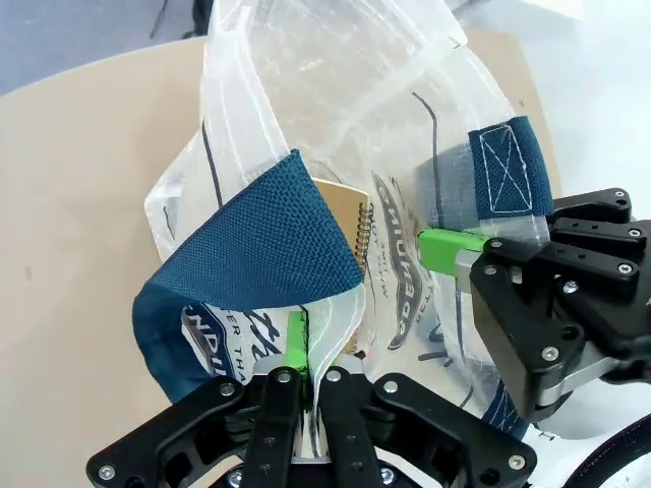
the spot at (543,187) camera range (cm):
12.5
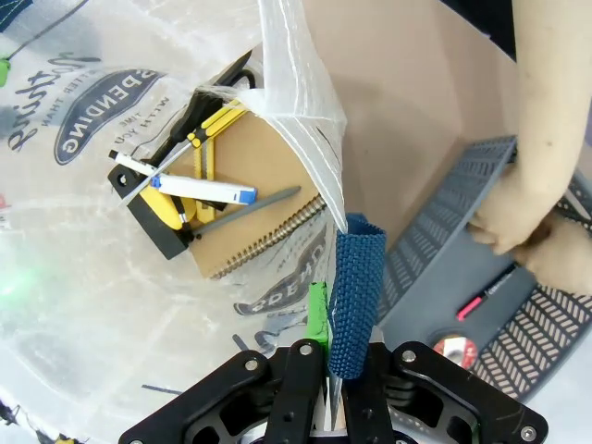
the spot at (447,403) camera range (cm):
7.7
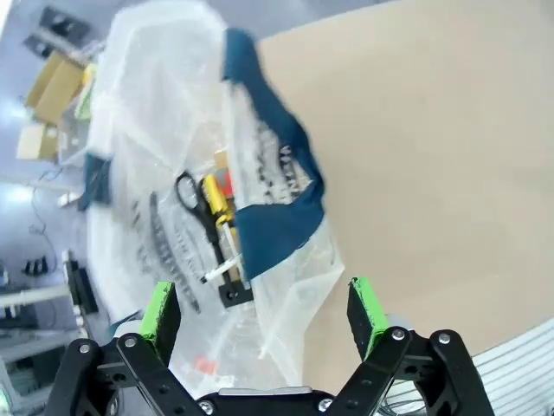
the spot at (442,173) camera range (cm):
41.3
